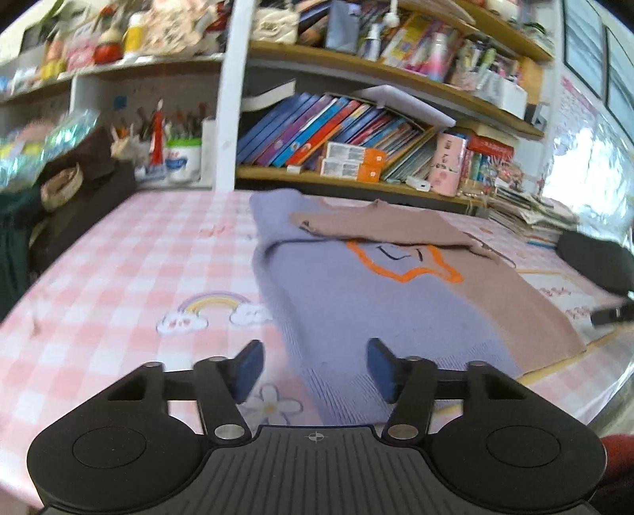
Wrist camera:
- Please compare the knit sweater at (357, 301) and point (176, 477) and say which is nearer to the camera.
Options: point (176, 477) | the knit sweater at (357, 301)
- point (176, 477)
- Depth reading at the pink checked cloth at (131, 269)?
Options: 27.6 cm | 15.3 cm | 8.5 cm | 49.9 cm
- 27.6 cm
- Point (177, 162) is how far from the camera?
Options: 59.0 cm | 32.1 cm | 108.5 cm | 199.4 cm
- 59.0 cm
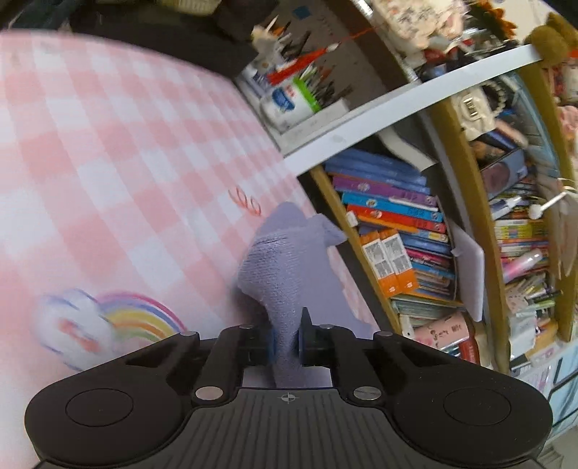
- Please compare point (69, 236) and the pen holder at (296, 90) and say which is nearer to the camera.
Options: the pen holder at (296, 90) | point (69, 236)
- point (69, 236)
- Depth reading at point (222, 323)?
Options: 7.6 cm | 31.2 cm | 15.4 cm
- 15.4 cm
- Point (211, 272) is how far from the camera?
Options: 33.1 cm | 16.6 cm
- 16.6 cm
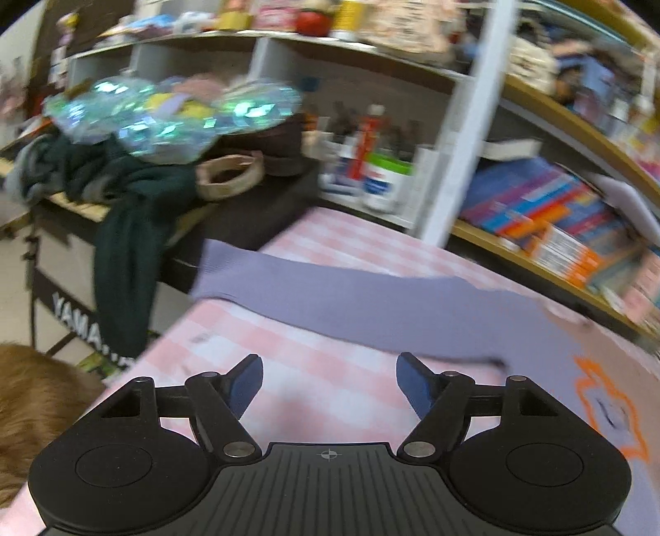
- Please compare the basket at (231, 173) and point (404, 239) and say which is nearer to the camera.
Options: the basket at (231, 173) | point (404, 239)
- the basket at (231, 173)
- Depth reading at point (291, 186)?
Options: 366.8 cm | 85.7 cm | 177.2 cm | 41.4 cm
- 41.4 cm
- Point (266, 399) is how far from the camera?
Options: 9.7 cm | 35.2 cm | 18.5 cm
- 18.5 cm
